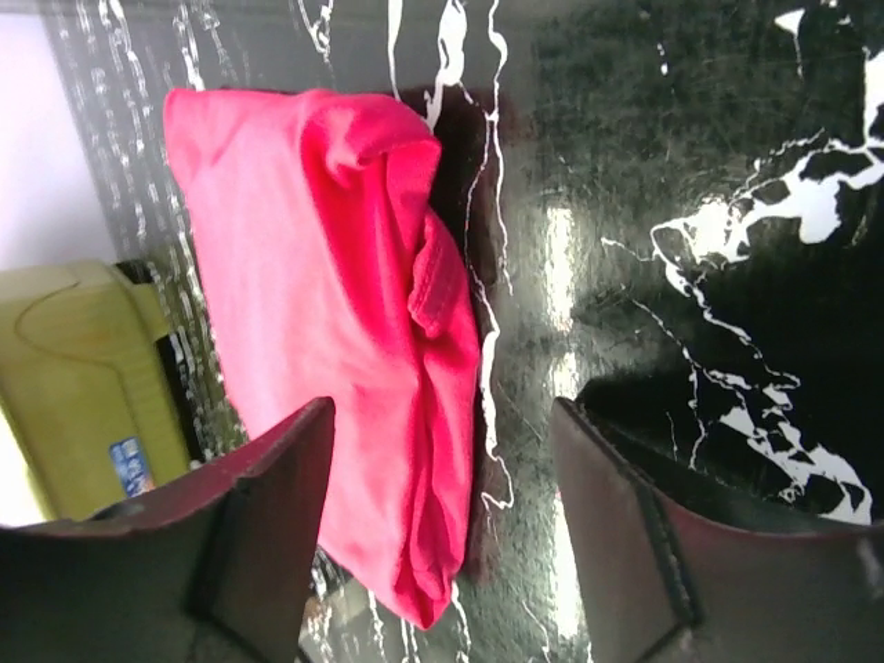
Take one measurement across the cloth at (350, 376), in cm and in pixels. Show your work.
True span ≈ 20.6 cm
Edges: (292, 95), (400, 615)
Apparent span = √((400 − 292)² + (615 − 95)²) = 531 px
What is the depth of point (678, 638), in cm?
7.1
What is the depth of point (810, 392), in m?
0.10
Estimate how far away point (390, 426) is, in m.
0.19
